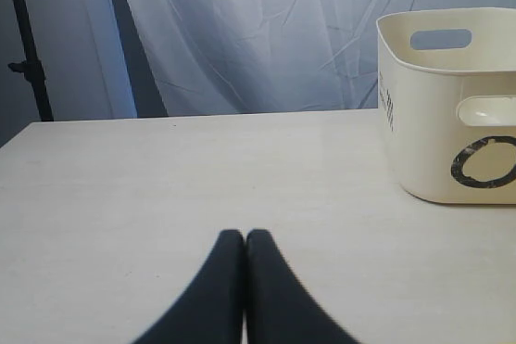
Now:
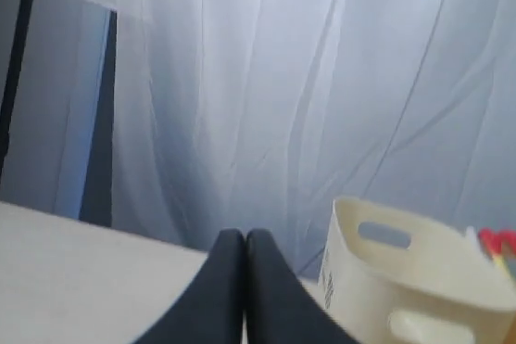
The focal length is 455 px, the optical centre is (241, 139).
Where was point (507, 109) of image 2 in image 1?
out of view
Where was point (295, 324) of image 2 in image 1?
on the gripper
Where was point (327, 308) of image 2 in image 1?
[391, 123]
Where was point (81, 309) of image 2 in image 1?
[158, 189]
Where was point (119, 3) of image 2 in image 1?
out of view
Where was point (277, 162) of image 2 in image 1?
[309, 3]
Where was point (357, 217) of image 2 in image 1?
[406, 30]
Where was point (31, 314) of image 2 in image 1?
[114, 204]
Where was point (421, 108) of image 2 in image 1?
out of view
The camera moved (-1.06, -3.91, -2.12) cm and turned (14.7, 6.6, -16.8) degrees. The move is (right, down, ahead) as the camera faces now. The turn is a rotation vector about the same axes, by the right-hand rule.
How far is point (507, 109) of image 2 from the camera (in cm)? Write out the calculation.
In image 1: out of view, so can't triangulate
Estimated depth: about 76.1 cm
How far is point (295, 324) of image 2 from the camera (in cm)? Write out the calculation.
In image 1: it moves with the camera, so can't triangulate
Estimated depth: about 7.4 cm
